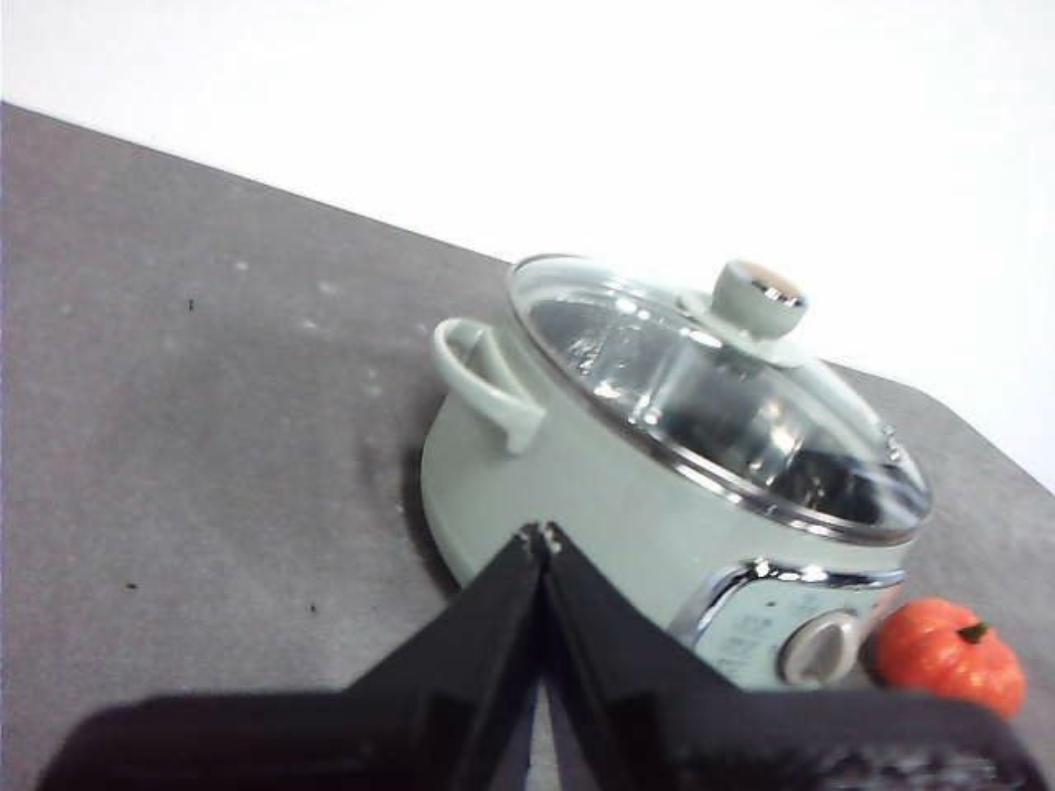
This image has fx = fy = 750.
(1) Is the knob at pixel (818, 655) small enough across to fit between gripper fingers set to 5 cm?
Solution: Yes.
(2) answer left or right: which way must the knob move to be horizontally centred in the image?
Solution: Left.
